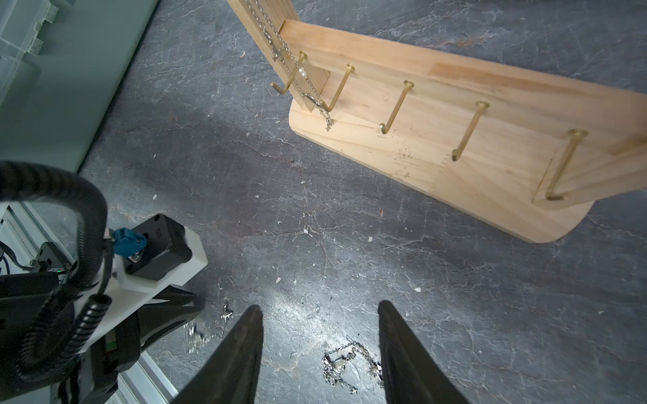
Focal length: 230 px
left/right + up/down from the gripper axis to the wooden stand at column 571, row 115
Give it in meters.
0.113 to the right; 0.072 up
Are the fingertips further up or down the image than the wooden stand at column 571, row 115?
Down.
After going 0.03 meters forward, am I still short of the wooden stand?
Yep.
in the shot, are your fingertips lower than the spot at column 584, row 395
Nope.
